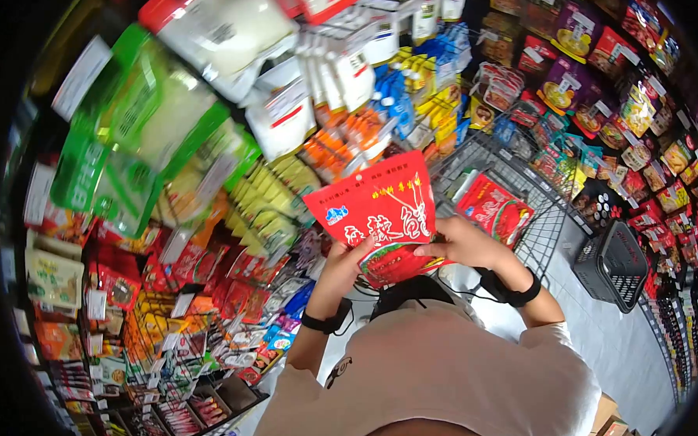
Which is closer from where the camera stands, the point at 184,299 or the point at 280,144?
the point at 184,299

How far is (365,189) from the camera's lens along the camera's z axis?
0.332m

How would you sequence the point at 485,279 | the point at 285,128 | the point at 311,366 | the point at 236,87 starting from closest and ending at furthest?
the point at 236,87 → the point at 485,279 → the point at 311,366 → the point at 285,128

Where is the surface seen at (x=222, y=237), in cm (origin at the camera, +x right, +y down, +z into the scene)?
(-43.7, 6.4, 74.4)

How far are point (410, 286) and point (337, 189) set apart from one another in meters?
0.338

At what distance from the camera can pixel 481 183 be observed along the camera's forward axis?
28.44 inches

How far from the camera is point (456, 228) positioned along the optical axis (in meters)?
0.305

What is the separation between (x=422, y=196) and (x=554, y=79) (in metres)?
1.048

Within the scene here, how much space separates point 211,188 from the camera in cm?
35.7

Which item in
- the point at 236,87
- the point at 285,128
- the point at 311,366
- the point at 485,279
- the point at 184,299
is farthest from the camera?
the point at 285,128

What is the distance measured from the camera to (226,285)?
2.463 feet

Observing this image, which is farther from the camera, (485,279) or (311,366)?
(311,366)

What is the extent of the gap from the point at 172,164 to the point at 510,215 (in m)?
0.857

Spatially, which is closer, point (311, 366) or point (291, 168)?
point (311, 366)

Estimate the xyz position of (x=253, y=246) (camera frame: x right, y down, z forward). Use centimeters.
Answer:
(-29.5, 8.5, 69.4)

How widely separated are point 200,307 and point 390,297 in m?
0.771

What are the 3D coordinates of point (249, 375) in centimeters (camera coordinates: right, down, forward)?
(-69.7, 105.7, 127.1)

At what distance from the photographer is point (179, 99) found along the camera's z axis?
23.2 cm

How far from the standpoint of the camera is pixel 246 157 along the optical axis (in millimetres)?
580

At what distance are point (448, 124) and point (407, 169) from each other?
3.033 ft

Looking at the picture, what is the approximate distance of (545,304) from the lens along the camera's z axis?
0.849ft

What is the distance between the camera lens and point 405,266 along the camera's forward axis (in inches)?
15.03

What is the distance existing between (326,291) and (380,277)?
0.342ft
